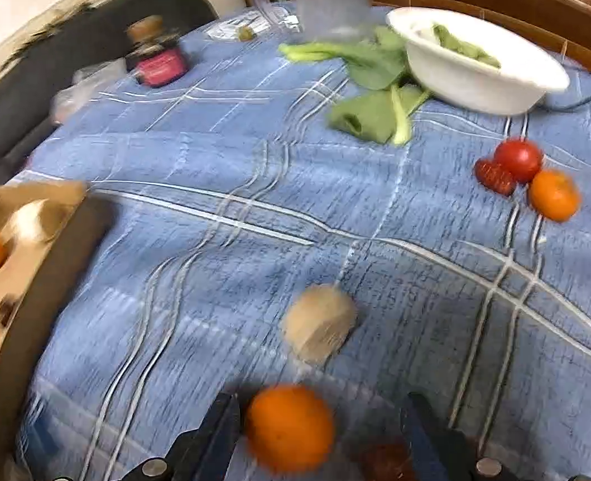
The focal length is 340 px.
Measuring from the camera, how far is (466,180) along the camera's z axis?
18.8 cm

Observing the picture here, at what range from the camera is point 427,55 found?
0.21 meters

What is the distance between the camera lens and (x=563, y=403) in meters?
0.10

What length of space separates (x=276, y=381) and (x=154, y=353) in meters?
0.07

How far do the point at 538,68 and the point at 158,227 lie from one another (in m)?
0.32

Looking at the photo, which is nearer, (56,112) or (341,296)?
(341,296)

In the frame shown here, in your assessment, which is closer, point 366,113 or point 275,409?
point 275,409

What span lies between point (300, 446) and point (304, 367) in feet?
0.13

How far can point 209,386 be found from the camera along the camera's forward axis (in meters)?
0.14

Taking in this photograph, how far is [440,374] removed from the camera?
0.13m

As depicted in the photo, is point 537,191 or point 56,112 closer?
point 537,191

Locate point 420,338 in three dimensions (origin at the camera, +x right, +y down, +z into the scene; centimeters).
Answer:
(5.5, 4.1, 13.8)

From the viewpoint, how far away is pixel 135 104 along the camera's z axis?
35.1 cm

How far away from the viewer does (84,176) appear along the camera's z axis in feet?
0.91

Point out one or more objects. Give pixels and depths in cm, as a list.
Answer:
- jar (155, 62): 34.1 cm
- white bowl (475, 72): 19.2 cm
- tomato (518, 159): 17.4 cm
- red date (387, 469): 10.0 cm

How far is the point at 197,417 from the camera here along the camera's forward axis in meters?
0.13

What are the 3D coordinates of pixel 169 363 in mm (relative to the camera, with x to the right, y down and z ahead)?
(-61, 56, 149)

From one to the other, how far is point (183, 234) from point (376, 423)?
14.7 centimetres
